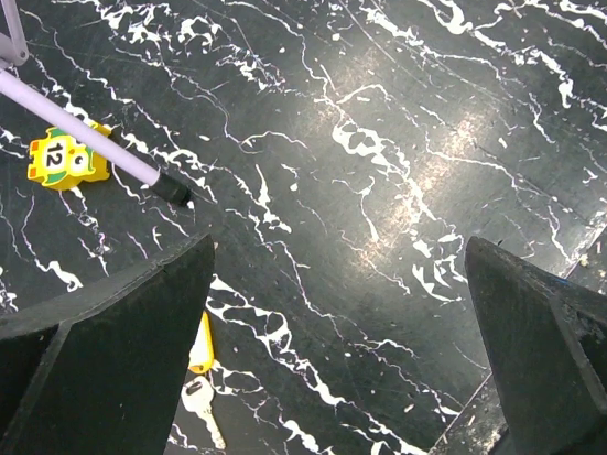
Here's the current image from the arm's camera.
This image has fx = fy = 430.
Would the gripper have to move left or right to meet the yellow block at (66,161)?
Left, judging by the image.

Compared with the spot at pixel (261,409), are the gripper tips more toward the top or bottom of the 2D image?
The gripper tips are closer to the top edge than the spot at pixel (261,409).

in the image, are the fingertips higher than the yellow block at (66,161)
No.

